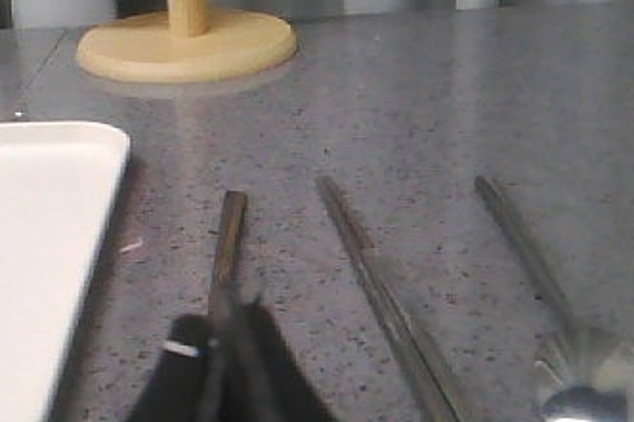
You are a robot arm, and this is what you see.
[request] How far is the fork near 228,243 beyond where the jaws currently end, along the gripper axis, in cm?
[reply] ~23.1 cm
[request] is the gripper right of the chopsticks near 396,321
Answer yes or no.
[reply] no
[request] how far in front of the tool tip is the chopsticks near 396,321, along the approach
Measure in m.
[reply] ~0.167 m
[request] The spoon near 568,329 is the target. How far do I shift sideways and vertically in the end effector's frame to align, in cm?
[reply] right by 11.2 cm / down by 9.8 cm
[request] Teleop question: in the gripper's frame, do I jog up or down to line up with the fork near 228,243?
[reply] down
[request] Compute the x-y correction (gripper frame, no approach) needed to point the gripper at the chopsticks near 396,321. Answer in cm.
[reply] right by 5.7 cm / down by 9.7 cm
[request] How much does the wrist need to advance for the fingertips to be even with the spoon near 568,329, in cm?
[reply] ~16.5 cm
